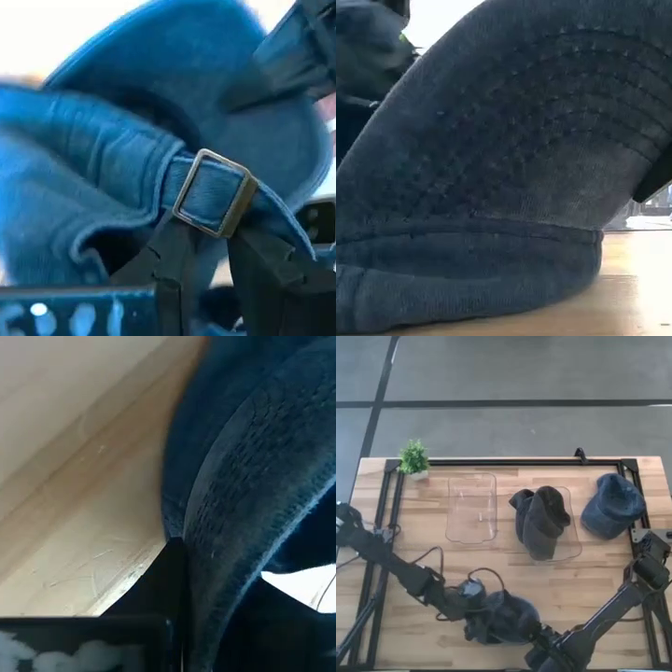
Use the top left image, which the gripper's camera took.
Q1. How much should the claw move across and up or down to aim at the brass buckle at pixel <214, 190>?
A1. Left: 0.001 meters, up: 0.014 meters

